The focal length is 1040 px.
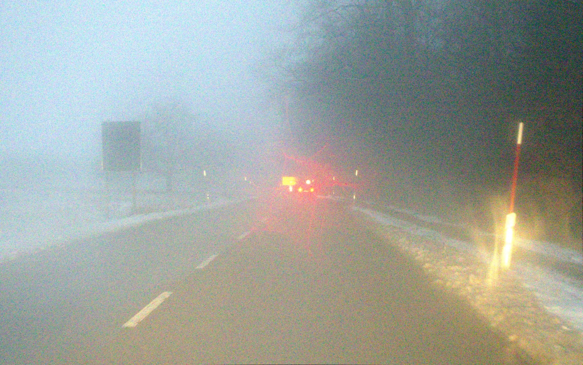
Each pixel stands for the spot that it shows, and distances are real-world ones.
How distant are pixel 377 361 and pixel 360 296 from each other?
4.47 metres

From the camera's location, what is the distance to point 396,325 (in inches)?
414

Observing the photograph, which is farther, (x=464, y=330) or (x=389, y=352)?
(x=464, y=330)

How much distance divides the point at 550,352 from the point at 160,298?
5.30 m

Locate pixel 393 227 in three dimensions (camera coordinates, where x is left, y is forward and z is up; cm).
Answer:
(-293, 2923, -137)

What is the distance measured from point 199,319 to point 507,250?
19.1 feet

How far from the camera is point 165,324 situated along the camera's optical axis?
1070cm

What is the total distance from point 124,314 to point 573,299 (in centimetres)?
535

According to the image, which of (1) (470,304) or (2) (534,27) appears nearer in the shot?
(1) (470,304)

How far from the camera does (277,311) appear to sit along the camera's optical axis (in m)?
11.4

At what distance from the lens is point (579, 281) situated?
15.6 m

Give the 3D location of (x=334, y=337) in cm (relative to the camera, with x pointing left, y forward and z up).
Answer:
(-41, 954, -144)

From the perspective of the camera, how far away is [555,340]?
892 centimetres

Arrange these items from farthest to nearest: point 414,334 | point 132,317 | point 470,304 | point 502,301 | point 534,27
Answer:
point 534,27
point 470,304
point 502,301
point 132,317
point 414,334

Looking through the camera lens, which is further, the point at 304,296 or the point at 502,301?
the point at 304,296

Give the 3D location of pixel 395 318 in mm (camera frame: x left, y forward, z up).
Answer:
(-1129, 11115, -1479)

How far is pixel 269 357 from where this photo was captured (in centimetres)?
847

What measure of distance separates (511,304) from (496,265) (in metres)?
5.46

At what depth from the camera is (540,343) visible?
8923 mm

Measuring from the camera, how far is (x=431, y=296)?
1331cm

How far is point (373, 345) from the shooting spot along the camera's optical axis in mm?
9349

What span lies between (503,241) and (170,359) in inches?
305

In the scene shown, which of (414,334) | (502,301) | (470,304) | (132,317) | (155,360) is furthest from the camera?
(470,304)
